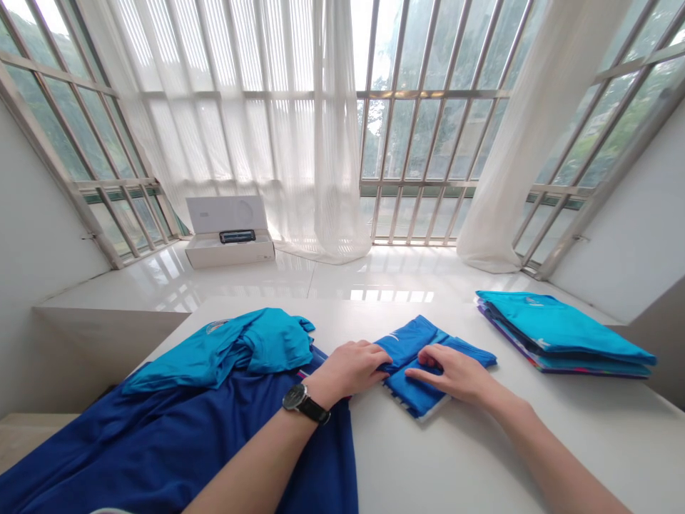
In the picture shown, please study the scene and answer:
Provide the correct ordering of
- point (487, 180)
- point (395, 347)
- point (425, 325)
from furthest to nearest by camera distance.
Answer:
1. point (487, 180)
2. point (425, 325)
3. point (395, 347)

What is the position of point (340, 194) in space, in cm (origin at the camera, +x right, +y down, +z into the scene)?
(-1.4, -38.0, 102.0)

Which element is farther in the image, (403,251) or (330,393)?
(403,251)

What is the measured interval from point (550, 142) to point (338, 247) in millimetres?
928

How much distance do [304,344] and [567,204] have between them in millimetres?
1065

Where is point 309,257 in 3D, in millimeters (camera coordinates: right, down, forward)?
(-159, -1, 1046)

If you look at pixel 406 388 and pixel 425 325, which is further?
pixel 425 325

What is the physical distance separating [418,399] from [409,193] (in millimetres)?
1052

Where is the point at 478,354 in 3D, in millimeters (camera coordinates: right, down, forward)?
(260, 246, 442)

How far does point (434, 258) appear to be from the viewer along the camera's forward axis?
1288 mm

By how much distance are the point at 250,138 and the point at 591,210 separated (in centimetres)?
128.8

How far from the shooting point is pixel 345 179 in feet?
3.27

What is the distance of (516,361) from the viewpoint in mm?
447

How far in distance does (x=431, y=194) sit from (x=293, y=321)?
3.367 feet

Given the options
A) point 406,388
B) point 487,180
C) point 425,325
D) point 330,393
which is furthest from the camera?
point 487,180

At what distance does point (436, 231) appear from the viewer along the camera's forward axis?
1.22 m

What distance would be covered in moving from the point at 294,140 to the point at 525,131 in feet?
2.81

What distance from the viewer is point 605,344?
1.340ft

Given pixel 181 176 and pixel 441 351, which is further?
pixel 181 176

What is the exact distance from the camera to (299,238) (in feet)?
3.73

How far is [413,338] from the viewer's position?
0.48 meters

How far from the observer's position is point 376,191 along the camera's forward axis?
1.08 m

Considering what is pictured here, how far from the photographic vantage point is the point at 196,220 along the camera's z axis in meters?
1.02
